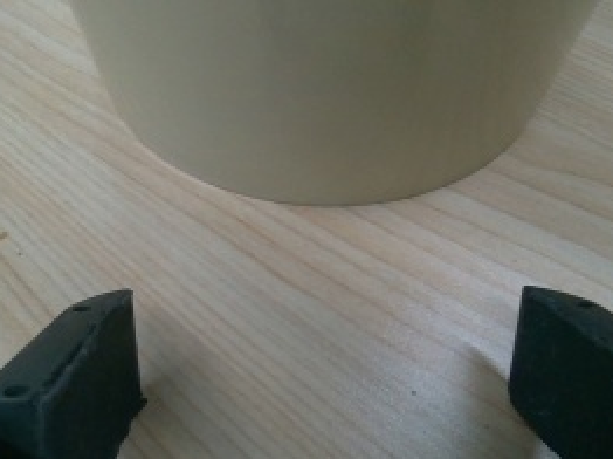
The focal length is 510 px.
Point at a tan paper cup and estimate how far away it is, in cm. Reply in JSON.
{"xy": [319, 101], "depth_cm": 10.0}
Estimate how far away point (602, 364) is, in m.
0.070
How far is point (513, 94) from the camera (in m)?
0.114
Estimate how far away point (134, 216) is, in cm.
12.5
